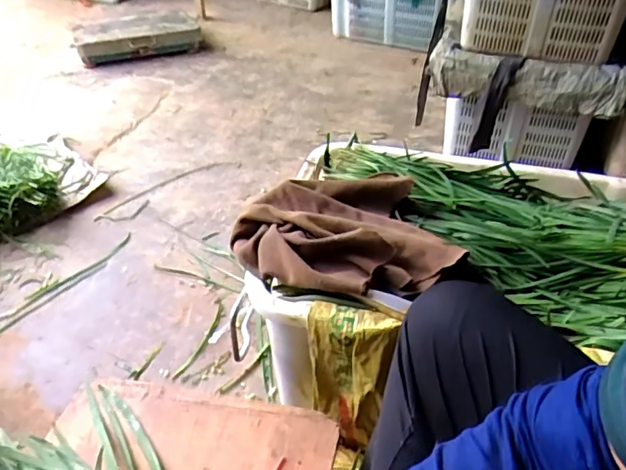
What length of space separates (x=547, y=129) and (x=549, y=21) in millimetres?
302

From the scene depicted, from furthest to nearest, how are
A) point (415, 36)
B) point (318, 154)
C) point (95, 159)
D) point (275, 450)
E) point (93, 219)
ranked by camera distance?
point (415, 36), point (95, 159), point (93, 219), point (318, 154), point (275, 450)

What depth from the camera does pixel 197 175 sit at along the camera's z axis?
63.74 inches

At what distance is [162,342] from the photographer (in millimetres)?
1120

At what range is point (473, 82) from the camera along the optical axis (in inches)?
58.67

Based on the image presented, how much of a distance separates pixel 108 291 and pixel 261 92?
1176mm

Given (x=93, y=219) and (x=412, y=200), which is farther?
(x=93, y=219)

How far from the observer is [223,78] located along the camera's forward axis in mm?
2244

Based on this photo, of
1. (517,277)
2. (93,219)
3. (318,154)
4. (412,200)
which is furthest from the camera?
(93,219)

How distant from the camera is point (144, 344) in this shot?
114.6cm

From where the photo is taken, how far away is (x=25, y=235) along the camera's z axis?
139.7cm

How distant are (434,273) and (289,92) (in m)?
1.582

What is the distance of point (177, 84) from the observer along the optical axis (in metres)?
2.236

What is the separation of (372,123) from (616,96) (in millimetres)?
795

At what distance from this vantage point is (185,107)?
7.141 feet

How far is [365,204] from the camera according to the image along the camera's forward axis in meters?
0.835

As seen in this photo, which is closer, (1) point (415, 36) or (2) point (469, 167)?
(2) point (469, 167)

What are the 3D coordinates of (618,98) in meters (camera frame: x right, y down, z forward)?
(0.825, -0.368, 1.375)

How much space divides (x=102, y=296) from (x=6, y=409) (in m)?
0.303

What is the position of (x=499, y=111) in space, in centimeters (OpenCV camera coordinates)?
(55.8, -36.8, 154.4)

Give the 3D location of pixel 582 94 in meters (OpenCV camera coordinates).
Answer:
(0.728, -0.379, 1.381)

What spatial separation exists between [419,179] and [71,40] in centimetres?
195.9

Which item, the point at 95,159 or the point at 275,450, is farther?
the point at 95,159
